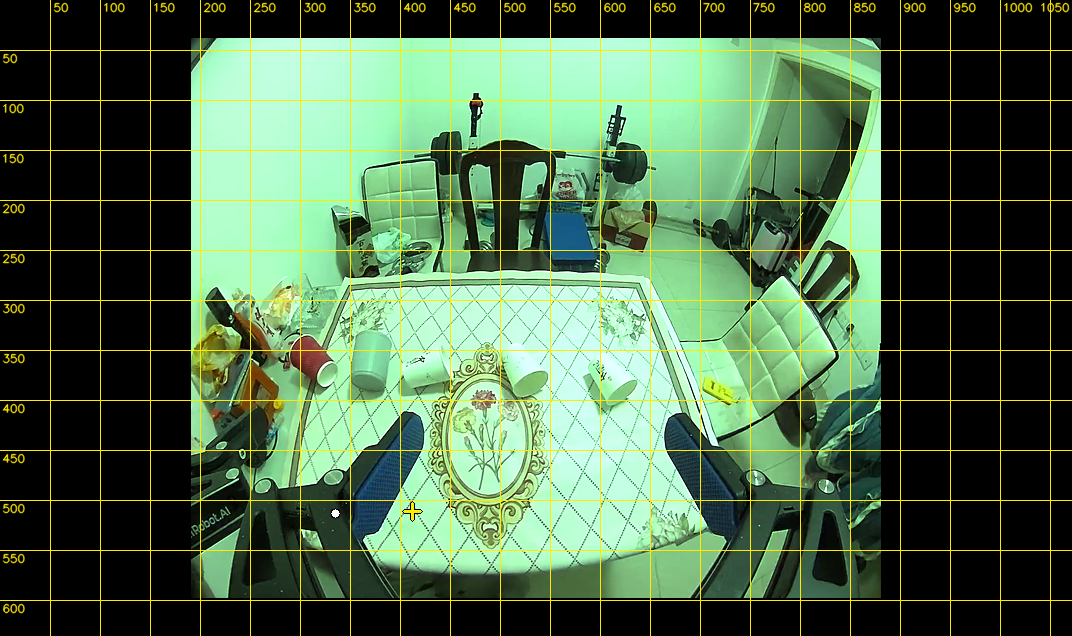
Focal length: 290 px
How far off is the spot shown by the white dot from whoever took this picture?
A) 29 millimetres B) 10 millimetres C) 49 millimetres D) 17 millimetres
C)
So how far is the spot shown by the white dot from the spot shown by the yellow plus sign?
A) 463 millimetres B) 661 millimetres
A)
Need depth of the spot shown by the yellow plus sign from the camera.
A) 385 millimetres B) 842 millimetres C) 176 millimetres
A)
